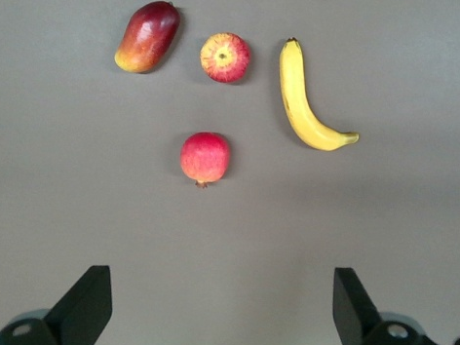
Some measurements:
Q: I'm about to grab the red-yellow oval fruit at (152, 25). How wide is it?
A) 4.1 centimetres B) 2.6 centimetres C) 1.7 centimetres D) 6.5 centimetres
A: D)
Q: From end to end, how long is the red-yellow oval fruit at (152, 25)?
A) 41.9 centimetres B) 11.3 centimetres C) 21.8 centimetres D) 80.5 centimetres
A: B)
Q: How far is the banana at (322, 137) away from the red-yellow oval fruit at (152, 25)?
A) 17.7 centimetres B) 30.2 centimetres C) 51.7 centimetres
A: B)
